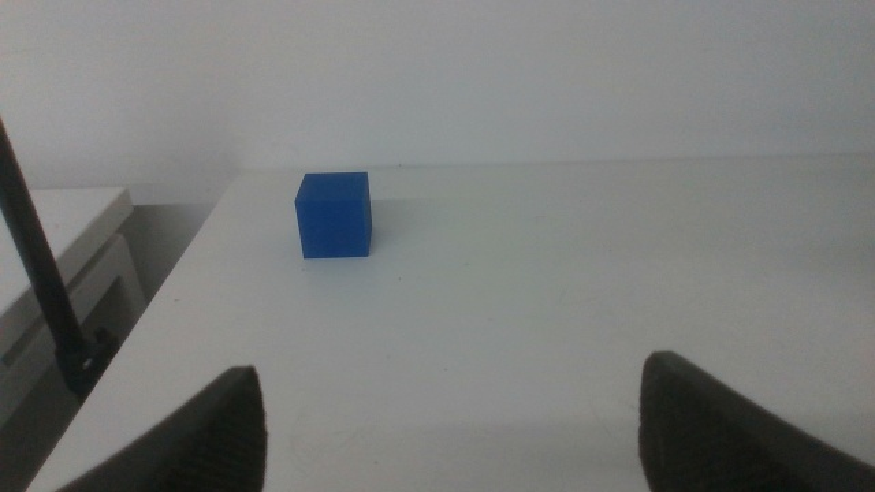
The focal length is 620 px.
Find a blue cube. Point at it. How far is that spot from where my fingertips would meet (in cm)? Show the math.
Where the fingertips would meet: at (463, 397), depth ≈ 11.9 cm
Blue cube: at (334, 215), depth ≈ 47.2 cm
Forward = object depth - fingertip depth = 47.2 - 11.9 = 35.3 cm
Right of the fingertips ≈ -8.8 cm
Down from the fingertips ≈ -5.4 cm
Distance = √(forward² + right² + down²) = √(35.3² + (-8.8)² + (-5.4)²) = 36.8 cm
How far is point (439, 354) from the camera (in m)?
0.388
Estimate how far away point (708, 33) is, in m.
0.586
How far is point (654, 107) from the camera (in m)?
0.622
